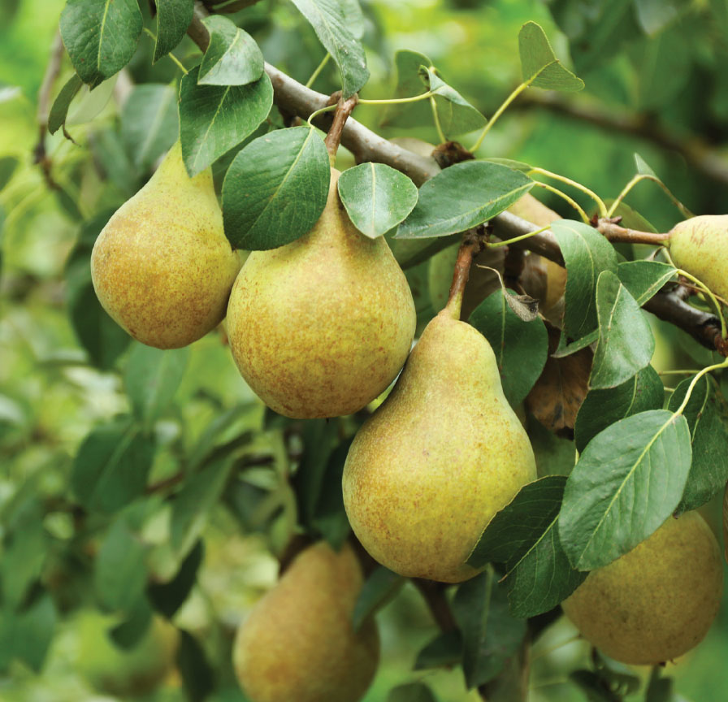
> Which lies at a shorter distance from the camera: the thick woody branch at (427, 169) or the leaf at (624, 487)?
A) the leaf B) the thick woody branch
A
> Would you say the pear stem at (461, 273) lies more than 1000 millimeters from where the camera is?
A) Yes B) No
B
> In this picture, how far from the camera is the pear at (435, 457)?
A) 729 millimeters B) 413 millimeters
B
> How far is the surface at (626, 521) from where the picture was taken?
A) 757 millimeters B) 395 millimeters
B
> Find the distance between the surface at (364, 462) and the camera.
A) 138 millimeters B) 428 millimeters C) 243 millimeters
B
